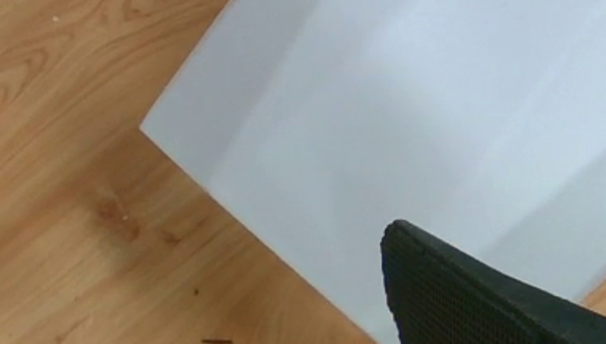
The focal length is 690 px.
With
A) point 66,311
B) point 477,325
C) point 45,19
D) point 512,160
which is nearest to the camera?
point 477,325

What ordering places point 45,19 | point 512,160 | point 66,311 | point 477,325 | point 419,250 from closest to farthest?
point 477,325, point 419,250, point 512,160, point 66,311, point 45,19

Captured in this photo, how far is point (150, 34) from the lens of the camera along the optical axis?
370 millimetres

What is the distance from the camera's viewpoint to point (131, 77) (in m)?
0.365

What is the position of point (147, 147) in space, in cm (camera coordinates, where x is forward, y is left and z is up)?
(35.9, 8.4, 1.3)

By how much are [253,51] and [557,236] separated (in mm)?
107

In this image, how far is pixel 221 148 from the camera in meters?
0.226

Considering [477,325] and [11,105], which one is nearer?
[477,325]

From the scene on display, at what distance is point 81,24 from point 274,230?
0.211m

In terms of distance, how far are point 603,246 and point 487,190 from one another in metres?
0.040

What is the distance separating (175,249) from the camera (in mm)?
352

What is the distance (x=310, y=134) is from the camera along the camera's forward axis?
221mm

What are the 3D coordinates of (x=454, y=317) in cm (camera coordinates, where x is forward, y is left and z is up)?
(11.8, -2.4, -2.3)

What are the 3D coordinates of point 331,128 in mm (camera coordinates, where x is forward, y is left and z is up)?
(220, -8, 14)

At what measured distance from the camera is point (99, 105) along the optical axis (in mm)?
360

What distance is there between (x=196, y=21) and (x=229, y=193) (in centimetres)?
18.0

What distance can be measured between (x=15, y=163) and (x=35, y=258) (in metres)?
0.053

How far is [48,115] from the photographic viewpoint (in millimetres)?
355

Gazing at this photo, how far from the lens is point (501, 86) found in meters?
0.216

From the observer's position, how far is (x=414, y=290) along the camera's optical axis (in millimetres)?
137

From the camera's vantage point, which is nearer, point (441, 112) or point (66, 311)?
point (441, 112)

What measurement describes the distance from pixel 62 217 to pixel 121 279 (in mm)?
45
